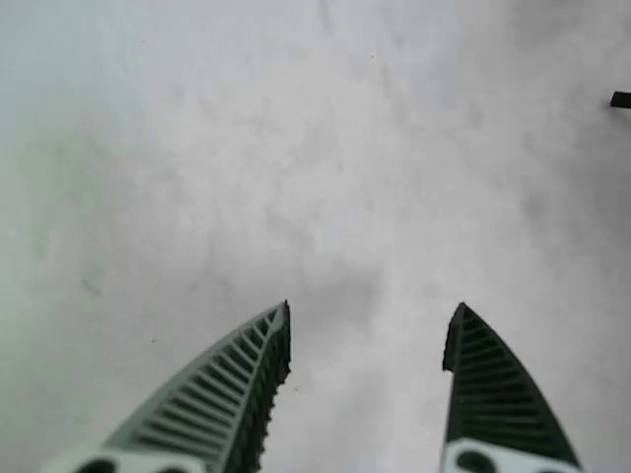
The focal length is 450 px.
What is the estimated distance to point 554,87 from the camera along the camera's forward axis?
0.14 m

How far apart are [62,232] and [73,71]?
5.9cm

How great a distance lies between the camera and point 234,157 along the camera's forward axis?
0.15 metres

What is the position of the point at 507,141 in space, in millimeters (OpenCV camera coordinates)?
(64, -28, 143)

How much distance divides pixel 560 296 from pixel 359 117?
8.5cm

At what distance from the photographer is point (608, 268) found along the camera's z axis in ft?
0.46

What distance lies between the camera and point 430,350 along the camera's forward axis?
0.473 ft

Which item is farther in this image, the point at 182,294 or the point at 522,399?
the point at 182,294

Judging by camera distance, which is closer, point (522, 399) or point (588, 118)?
point (522, 399)

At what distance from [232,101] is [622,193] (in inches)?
5.07

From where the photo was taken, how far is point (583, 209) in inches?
5.51

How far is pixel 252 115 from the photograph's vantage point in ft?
0.51

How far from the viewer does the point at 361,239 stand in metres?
0.15

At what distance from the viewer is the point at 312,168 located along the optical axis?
0.495 feet

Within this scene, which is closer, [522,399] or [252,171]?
[522,399]

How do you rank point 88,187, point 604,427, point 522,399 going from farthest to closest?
point 88,187
point 604,427
point 522,399

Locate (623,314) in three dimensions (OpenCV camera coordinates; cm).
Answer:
(9.8, 2.6, 13.8)

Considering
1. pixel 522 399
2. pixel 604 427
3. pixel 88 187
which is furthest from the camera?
pixel 88 187

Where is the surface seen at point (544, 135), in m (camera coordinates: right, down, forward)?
(0.075, -0.030, 0.142)

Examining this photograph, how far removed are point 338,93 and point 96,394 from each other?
0.439 feet

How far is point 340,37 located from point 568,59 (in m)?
0.07

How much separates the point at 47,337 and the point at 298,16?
0.14 metres

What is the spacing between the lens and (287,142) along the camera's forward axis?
15.2 centimetres
